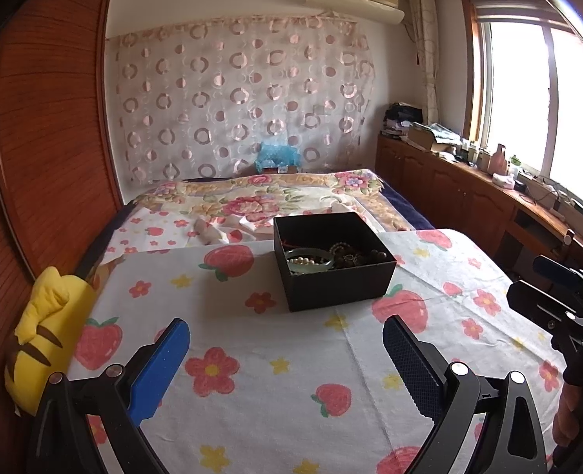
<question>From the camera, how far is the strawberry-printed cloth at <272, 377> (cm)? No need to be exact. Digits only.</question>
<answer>20</answer>
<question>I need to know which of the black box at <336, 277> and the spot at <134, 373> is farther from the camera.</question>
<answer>black box at <336, 277></answer>
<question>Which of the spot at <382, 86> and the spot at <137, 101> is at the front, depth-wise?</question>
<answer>spot at <137, 101></answer>
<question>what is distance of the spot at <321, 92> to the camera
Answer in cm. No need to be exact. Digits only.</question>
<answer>181</answer>
